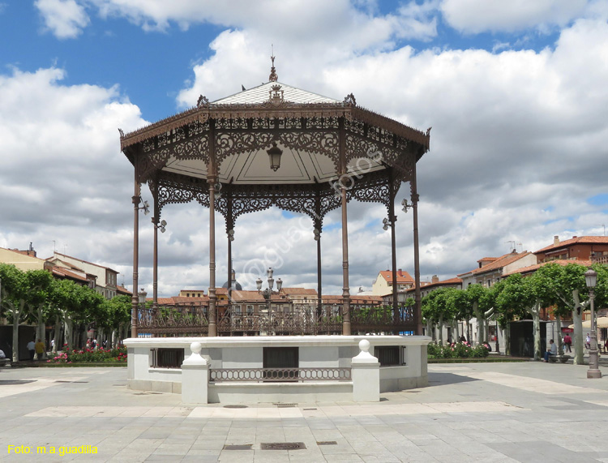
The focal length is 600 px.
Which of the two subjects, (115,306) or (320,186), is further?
(115,306)

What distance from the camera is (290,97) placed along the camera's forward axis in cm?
1853

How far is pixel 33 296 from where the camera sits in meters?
35.9

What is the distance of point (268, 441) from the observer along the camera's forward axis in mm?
9828

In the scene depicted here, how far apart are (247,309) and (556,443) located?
9090 mm

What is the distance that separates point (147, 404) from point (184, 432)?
424cm

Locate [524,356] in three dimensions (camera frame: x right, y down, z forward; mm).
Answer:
(13981, 7930, 37875)

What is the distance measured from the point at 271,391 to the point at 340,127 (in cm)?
733

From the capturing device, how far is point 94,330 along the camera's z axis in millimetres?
77625

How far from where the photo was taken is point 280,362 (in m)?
15.5

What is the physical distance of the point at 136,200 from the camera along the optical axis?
60.9 feet

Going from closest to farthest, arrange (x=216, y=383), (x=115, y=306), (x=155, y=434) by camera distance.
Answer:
1. (x=155, y=434)
2. (x=216, y=383)
3. (x=115, y=306)

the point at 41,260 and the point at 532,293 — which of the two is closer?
the point at 532,293

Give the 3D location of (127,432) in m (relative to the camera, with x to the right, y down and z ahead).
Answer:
(-3.12, 3.55, 10.54)

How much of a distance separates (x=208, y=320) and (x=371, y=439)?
732cm

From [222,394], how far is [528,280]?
24.9m

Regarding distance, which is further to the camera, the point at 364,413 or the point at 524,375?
the point at 524,375

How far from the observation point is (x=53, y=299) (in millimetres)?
39188

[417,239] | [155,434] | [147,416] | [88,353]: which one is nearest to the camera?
[155,434]

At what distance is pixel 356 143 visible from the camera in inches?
677

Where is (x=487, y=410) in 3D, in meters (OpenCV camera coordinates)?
(4.01, 3.92, 13.03)

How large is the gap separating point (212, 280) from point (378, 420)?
20.2 ft

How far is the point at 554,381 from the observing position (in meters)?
20.6
